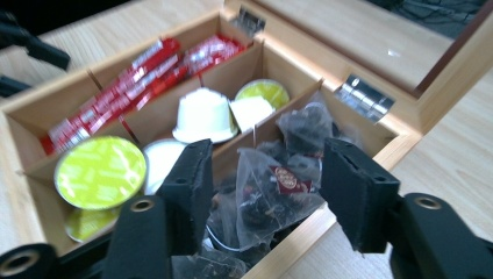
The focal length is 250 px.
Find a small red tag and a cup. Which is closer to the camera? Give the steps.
Small red tag: pixel (290, 185), depth ≈ 16.2 cm
Cup: pixel (204, 122), depth ≈ 18.8 cm
Compare the depths: 16.2 < 18.8
Closer to the camera: small red tag
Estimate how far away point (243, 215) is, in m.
0.16
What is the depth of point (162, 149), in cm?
18.4
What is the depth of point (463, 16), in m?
1.42
